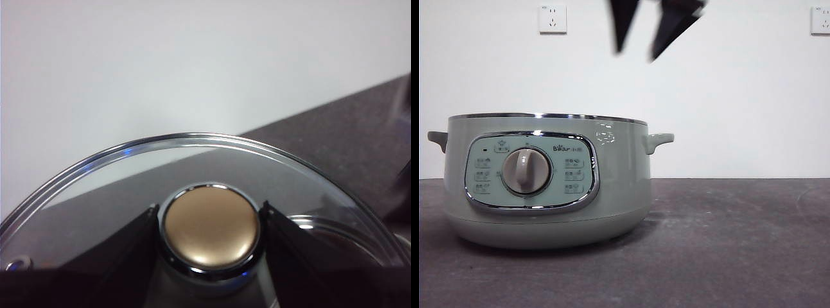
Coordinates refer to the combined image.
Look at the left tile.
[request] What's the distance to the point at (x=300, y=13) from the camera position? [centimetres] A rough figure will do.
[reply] Looks like 76 centimetres.
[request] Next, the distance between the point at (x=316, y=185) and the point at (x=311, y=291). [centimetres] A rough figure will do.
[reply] Straight line: 14 centimetres.
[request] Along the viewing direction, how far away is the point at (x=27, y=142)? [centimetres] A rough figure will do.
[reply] Around 70 centimetres.
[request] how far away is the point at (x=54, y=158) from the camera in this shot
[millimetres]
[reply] Close to 744 millimetres.
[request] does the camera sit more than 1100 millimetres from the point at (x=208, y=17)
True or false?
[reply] False.
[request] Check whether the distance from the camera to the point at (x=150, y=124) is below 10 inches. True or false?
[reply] False.
